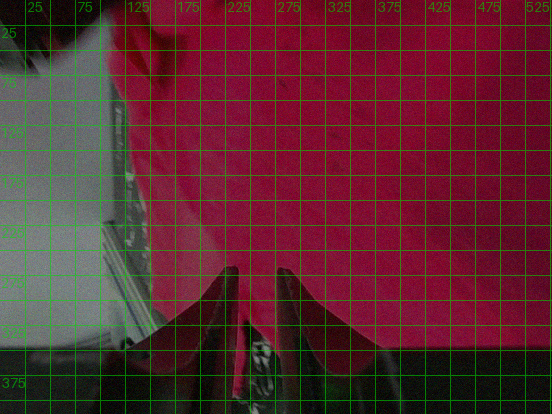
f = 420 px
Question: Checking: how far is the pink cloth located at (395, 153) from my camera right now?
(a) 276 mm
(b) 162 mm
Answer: b

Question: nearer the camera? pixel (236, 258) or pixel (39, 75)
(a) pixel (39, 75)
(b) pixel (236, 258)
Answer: b

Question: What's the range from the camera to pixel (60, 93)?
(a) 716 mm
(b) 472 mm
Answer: b

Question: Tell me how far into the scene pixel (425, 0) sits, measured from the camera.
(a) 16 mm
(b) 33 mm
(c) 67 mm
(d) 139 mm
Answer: d

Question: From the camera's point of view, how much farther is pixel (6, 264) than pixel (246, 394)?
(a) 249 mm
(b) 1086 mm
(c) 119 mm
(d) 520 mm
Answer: a

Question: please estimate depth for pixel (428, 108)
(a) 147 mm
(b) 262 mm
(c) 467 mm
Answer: a

